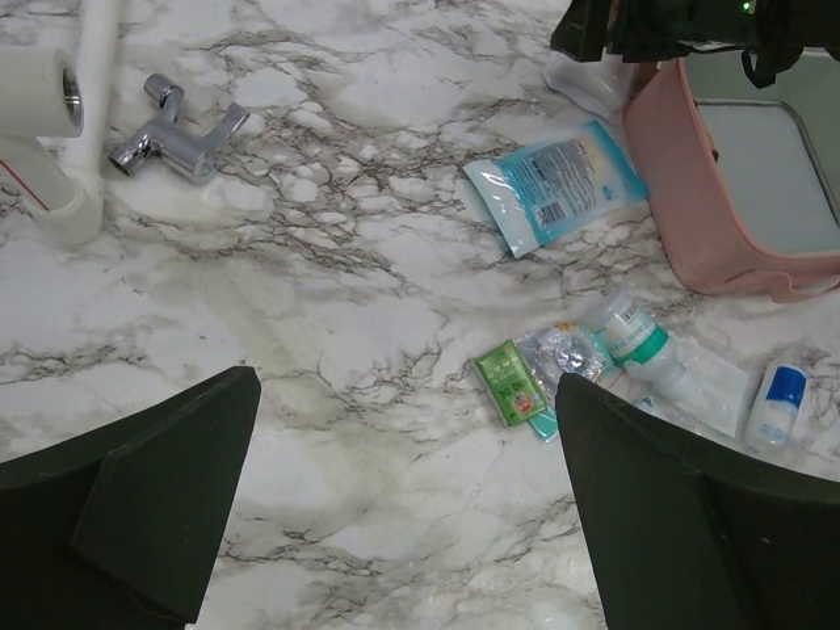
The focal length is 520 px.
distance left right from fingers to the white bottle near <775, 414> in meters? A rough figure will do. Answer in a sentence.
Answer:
Measured left/right from the fingertips, the white bottle near <775, 414> sits 0.31 metres to the right.
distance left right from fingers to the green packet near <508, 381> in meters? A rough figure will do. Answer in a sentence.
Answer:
Measured left/right from the fingertips, the green packet near <508, 381> sits 0.07 metres to the right.
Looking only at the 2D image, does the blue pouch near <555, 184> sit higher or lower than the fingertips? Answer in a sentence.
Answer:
In the 2D image, the blue pouch near <555, 184> appears higher than the fingertips.
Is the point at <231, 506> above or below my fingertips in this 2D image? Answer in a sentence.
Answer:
In the 2D image, the point at <231, 506> is below the fingertips.
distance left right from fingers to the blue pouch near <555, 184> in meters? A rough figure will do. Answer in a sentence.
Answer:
Measured left/right from the fingertips, the blue pouch near <555, 184> sits 0.13 metres to the right.
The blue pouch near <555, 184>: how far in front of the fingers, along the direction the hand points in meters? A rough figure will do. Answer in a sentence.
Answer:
Moving straight along its axis, the tool tip reaches the level of the blue pouch near <555, 184> after 0.31 metres.
